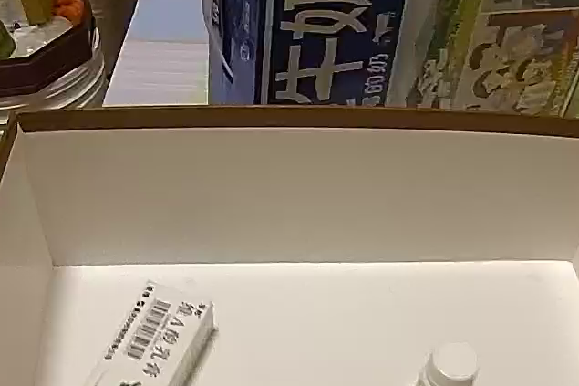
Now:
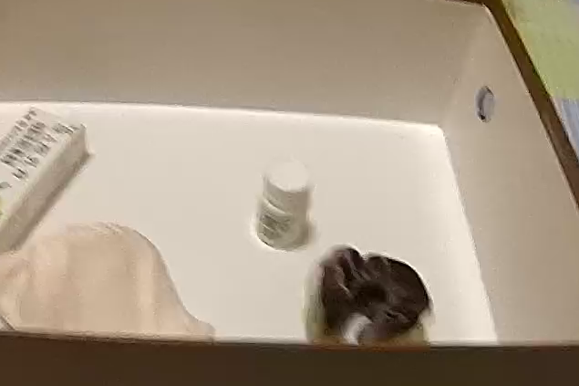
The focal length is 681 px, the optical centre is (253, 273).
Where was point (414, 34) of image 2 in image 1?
[557, 176]
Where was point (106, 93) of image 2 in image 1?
[222, 253]
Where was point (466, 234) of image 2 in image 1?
out of view
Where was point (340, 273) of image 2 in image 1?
out of view
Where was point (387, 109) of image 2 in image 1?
[520, 250]
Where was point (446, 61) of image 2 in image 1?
out of view
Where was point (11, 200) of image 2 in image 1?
out of view
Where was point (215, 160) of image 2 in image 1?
[354, 327]
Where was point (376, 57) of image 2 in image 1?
[516, 202]
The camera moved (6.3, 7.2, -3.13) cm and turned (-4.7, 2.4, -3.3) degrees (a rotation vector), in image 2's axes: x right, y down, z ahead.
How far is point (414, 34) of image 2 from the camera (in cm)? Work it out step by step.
Match in image 1: (557, 176)
Lens distortion: too large to triangulate
Depth ≈ 39.1 cm
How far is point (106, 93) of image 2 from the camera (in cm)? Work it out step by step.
Match in image 1: (222, 253)
Lens distortion: too large to triangulate
Depth ≈ 42.6 cm
